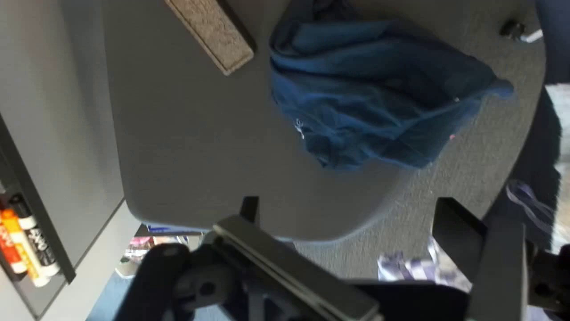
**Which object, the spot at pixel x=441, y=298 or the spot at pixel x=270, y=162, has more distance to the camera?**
When the spot at pixel x=441, y=298 and the spot at pixel x=270, y=162 are compared by camera distance, the farther is the spot at pixel x=270, y=162.

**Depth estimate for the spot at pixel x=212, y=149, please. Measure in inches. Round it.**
The distance from the camera to the spot at pixel x=212, y=149 is 20 in.

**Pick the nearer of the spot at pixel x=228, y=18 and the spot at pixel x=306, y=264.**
From the camera's viewpoint, the closer of the spot at pixel x=228, y=18 and the spot at pixel x=306, y=264 is the spot at pixel x=306, y=264.

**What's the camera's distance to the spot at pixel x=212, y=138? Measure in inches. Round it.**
From the lens, the spot at pixel x=212, y=138 is about 20 in away.

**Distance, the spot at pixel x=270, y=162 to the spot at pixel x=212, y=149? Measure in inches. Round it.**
The spot at pixel x=212, y=149 lies at a distance from the spot at pixel x=270, y=162 of about 4 in.

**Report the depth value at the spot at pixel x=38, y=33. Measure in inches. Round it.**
From the viewpoint of this photo, the spot at pixel x=38, y=33 is 18 in away.

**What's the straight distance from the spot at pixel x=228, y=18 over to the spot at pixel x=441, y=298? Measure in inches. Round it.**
The vector from the spot at pixel x=228, y=18 to the spot at pixel x=441, y=298 has a length of 14 in.

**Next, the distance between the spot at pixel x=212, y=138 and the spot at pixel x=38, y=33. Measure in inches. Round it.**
The estimated distance from the spot at pixel x=38, y=33 to the spot at pixel x=212, y=138 is 11 in.

